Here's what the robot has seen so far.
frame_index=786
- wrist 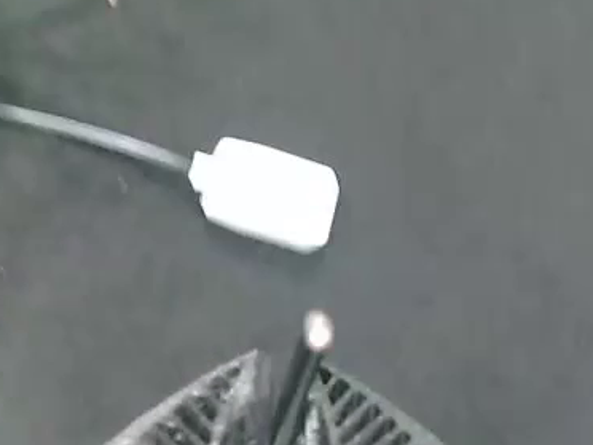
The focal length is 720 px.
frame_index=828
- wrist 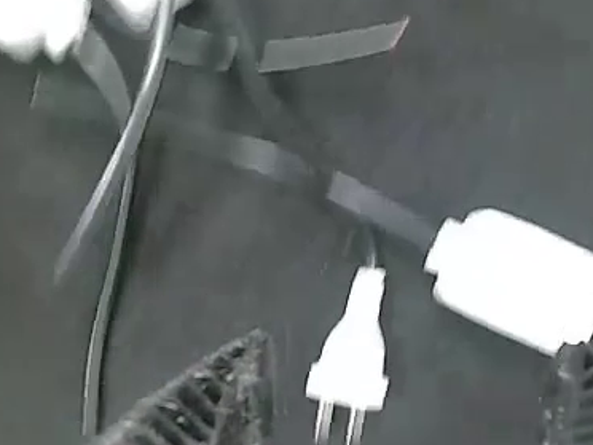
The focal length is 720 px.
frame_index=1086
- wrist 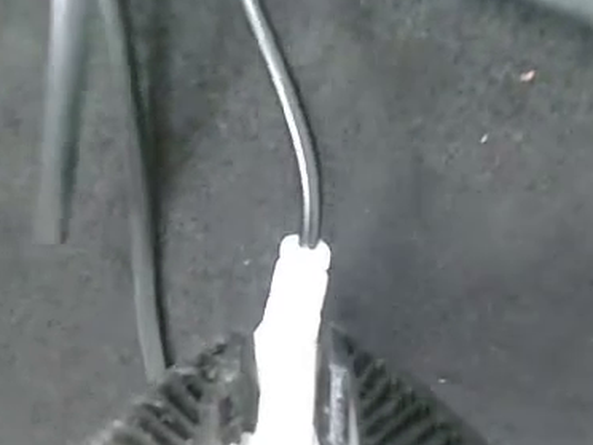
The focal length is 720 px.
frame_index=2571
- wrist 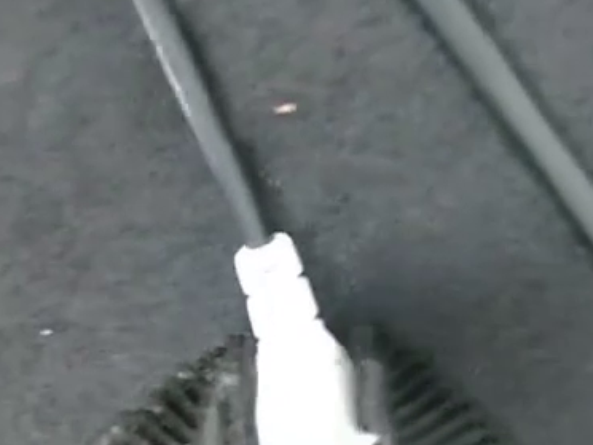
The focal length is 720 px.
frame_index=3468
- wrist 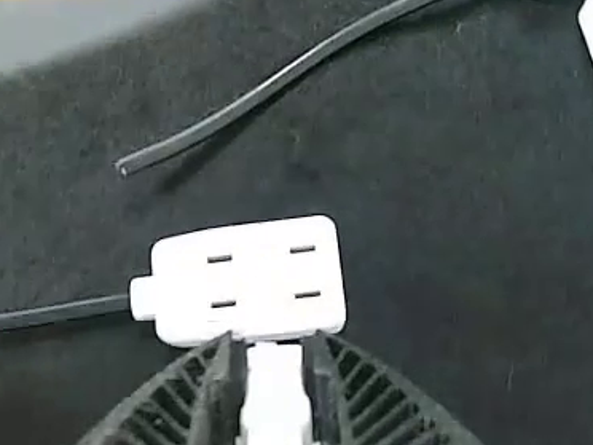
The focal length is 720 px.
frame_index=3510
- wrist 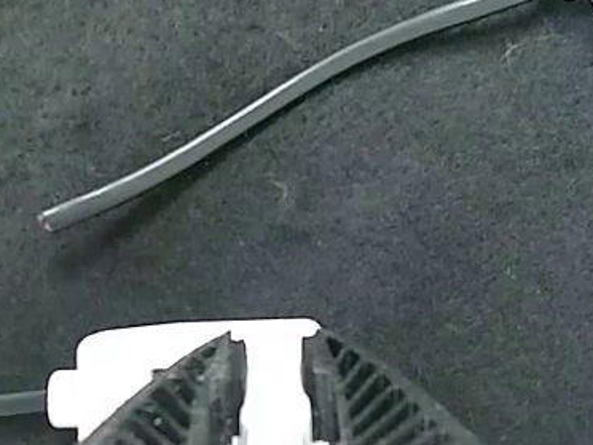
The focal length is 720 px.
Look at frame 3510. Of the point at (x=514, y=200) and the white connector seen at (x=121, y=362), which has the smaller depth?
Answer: The white connector seen at (x=121, y=362).
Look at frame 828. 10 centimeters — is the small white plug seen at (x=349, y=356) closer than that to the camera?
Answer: No.
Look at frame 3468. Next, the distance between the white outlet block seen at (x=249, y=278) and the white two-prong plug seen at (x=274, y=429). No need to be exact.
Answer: 7 centimeters.
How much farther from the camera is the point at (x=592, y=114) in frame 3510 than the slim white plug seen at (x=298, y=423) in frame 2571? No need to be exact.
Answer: 6 centimeters.
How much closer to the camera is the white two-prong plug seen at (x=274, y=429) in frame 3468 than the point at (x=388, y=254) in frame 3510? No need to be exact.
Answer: 4 centimeters.
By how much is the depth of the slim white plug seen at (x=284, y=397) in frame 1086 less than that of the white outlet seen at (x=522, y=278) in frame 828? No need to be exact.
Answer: 11 centimeters.
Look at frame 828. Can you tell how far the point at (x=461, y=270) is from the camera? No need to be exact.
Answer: 23 centimeters.
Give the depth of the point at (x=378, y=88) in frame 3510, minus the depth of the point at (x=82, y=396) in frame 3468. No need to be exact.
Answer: -3 centimeters.
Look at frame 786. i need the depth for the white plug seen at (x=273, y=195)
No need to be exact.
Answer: 29 centimeters.
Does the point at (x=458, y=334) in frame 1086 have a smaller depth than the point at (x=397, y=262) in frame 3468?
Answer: Yes.
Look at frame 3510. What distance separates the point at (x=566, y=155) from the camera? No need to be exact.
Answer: 17 centimeters.
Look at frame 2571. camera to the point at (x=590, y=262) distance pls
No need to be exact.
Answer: 11 centimeters.
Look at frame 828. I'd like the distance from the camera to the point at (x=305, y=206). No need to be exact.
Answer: 23 centimeters.
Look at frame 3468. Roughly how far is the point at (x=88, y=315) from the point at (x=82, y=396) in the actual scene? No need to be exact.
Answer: 2 centimeters.
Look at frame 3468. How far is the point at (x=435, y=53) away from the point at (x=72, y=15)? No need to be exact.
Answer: 11 centimeters.
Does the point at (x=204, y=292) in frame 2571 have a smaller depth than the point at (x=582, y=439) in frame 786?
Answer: Yes.
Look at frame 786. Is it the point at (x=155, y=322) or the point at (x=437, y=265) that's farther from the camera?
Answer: The point at (x=437, y=265).
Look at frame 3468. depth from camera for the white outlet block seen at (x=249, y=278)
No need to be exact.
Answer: 18 centimeters.
